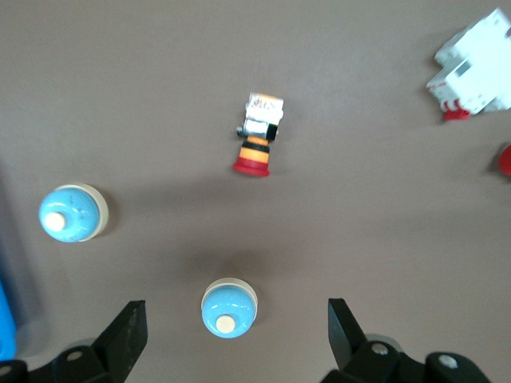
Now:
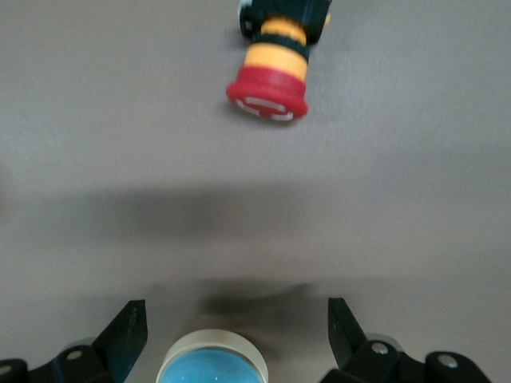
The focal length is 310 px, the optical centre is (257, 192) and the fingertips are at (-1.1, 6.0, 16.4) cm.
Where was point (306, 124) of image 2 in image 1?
[270, 176]
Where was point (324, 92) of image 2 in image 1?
[278, 160]
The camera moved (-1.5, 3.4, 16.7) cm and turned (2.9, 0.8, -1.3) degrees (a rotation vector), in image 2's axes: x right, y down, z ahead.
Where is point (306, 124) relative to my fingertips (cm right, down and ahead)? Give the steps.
Same point in image 1: (270, 176)
Lens distortion: small
With the camera's turn undone = (270, 176) rotated by (-2.9, -0.8, 1.3) degrees = (266, 192)
Disparity in y = 192 - 124 = 68 px
Pixels from centre = 192 - 192 = 0 px
Depth = (focal length · move down - pixels from centre · move ahead) / disparity = (310 · 3.4 - 0 · 16.7) / 68 = (1054 - 0) / 68 = 1054 / 68 = 15.5 cm
Right of the camera = (x - centre x) · depth / focal length = (306 - 257) · 15.5 / 310 = 2.5 cm
Down from the camera = (y - centre y) · depth / focal length = (124 - 192) · 15.5 / 310 = -3.4 cm
From the fingertips = (right, down, depth) - fingertips = (2.5, -3.4, 15.5) - (-1.1, 6.0, 16.4) = (3.6, -9.4, -0.9) cm
Between the fingers? no
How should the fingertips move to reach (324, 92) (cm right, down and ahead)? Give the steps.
Same point in image 1: (278, 160)
Lens distortion: small
With the camera's turn undone = (278, 160) rotated by (-2.9, -0.8, 1.3) degrees = (274, 176)
Disparity in y = 176 - 92 = 84 px
Pixels from centre = 176 - 192 = -16 px
Depth = (focal length · move down - pixels from centre · move ahead) / disparity = (310 · 3.4 - (-16) · 16.7) / 84 = (1054 - (-267.2)) / 84 = 1321.2 / 84 = 15.7 cm
Right of the camera = (x - centre x) · depth / focal length = (324 - 257) · 15.7 / 310 = 3.4 cm
Down from the camera = (y - centre y) · depth / focal length = (92 - 192) · 15.7 / 310 = -5.1 cm
From the fingertips = (right, down, depth) - fingertips = (3.4, -5.1, 15.7) - (-1.1, 6.0, 16.4) = (4.5, -11.1, -0.7) cm
Between the fingers? no
